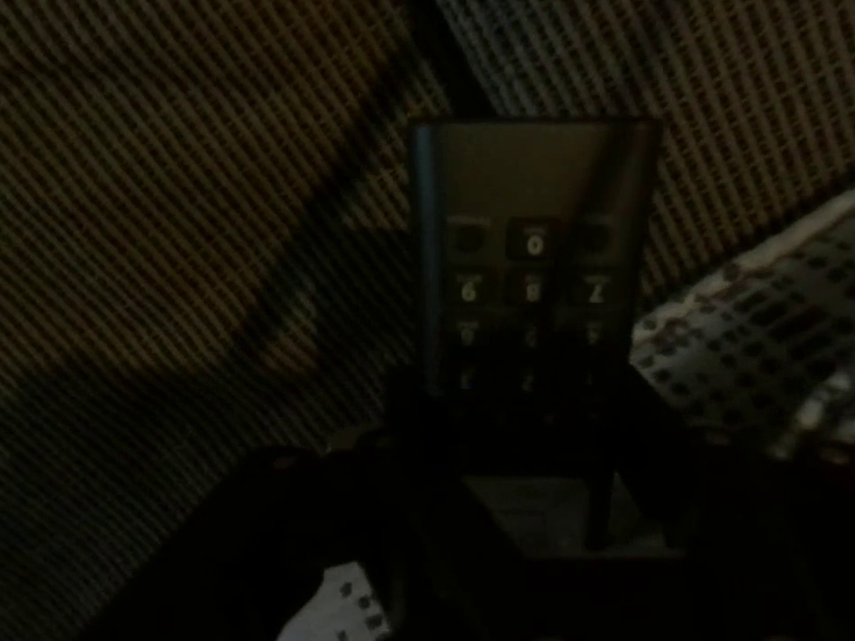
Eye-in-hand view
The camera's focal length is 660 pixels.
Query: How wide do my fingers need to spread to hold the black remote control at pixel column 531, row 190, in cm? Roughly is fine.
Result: 4 cm.
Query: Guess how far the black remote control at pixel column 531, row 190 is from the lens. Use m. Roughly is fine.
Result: 0.13 m.
